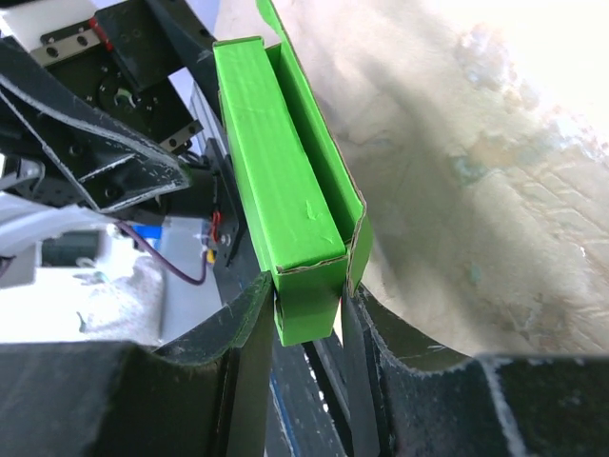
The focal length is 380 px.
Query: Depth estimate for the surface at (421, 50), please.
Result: About 19.8 cm.
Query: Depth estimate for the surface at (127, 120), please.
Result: About 24.9 cm.
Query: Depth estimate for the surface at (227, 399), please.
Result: About 5.7 cm.
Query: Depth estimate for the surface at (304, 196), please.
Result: About 12.7 cm.
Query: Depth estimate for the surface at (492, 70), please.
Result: About 16.1 cm.
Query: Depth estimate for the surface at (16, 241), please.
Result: About 45.7 cm.
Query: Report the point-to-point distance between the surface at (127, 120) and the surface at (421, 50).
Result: About 19.0 cm.
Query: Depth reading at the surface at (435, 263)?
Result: About 18.5 cm.
